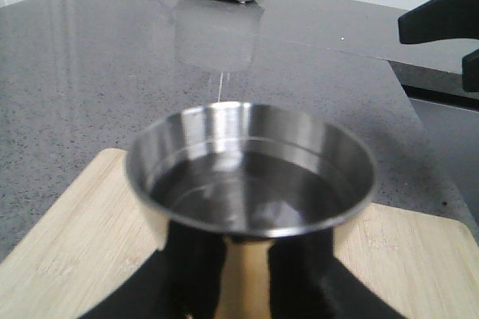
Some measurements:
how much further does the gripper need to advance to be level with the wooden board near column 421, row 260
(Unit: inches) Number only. 4.4
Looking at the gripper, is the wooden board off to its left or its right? right
